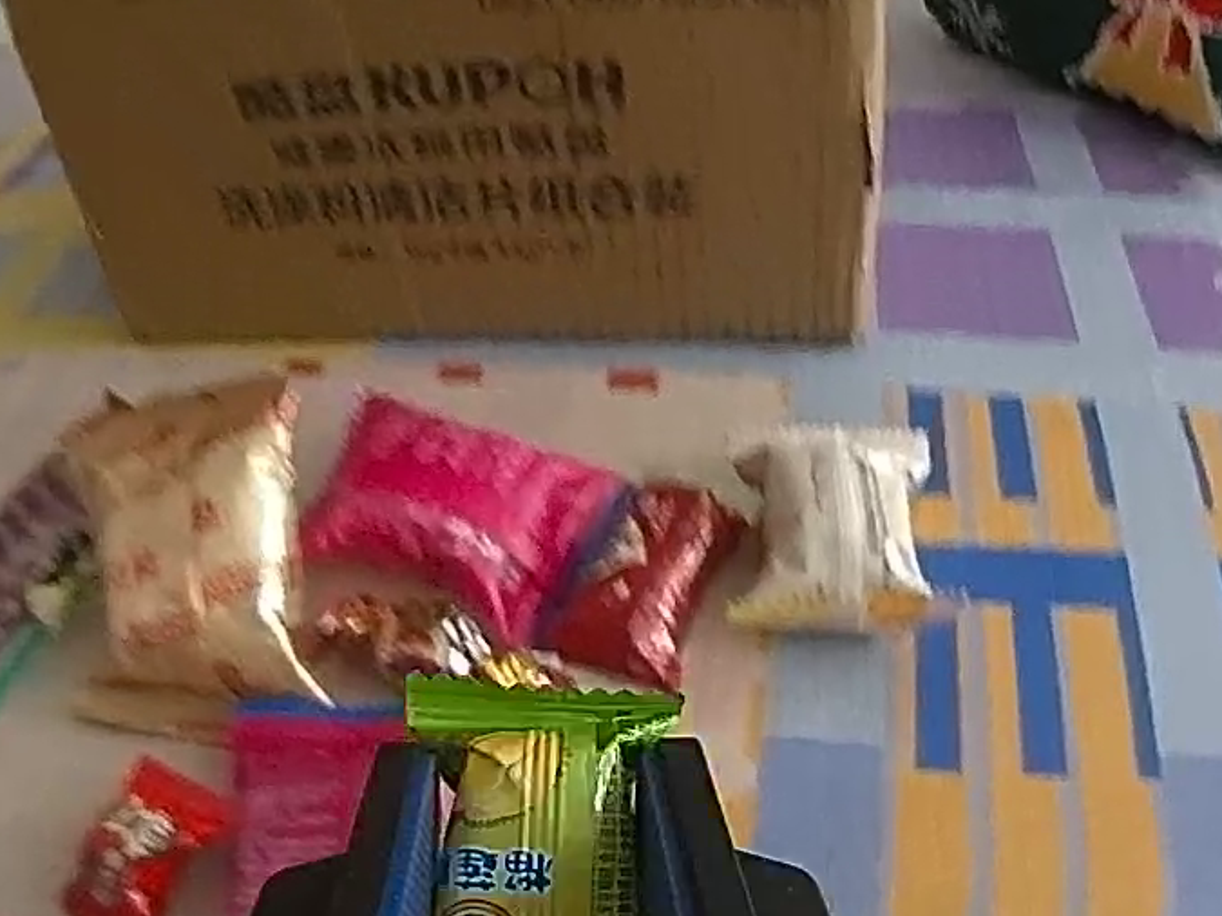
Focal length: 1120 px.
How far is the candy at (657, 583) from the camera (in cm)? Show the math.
Actual span ≈ 2.4 cm
Edges: (597, 557), (699, 602)
Span in pixels = √((699 − 597)² + (602 − 557)²) = 111 px
Distance = focal length × actual span ÷ span in pixels = 1120 × 2.4 ÷ 111 = 24.2 cm
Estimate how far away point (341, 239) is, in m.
0.306
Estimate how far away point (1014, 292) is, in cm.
31.8
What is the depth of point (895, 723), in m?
0.223
